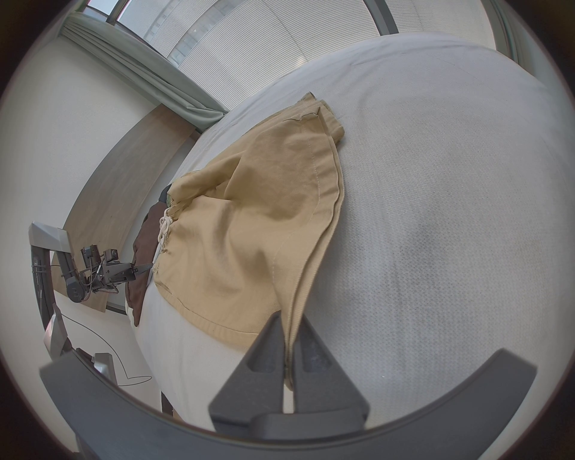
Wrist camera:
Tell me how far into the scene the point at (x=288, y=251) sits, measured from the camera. 9.6 centimeters
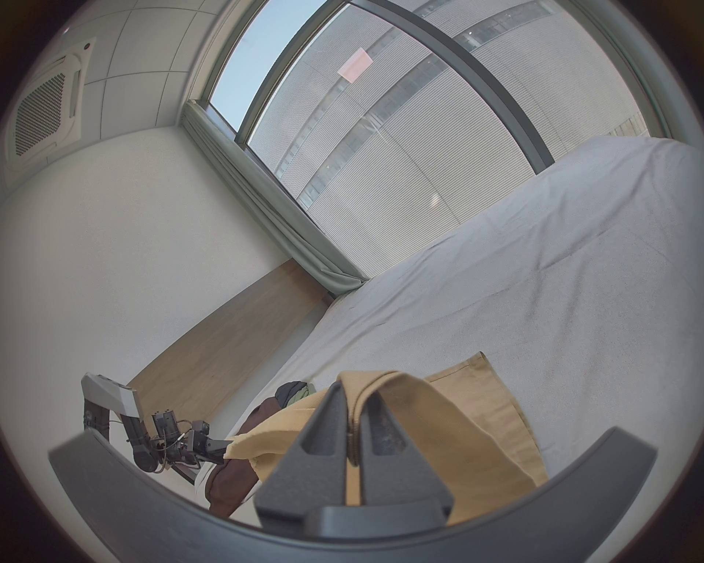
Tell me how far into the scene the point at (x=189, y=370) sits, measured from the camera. 69.7 centimeters
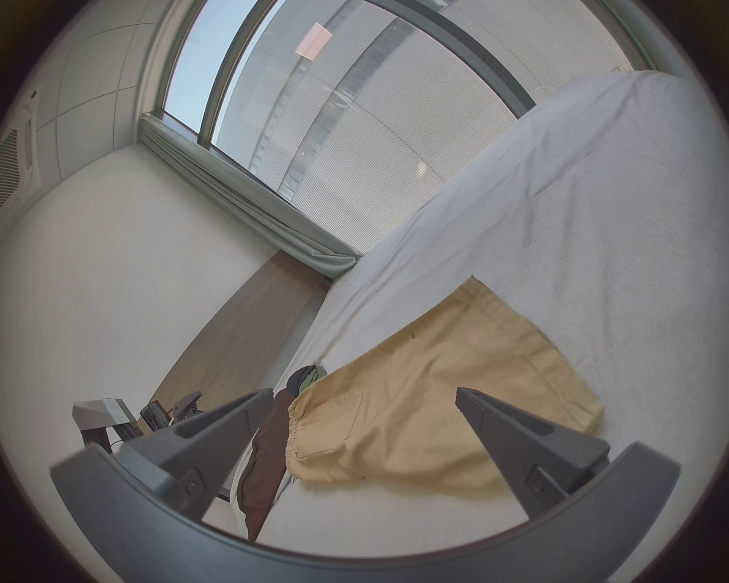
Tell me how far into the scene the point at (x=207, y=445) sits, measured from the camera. 4.1 centimeters
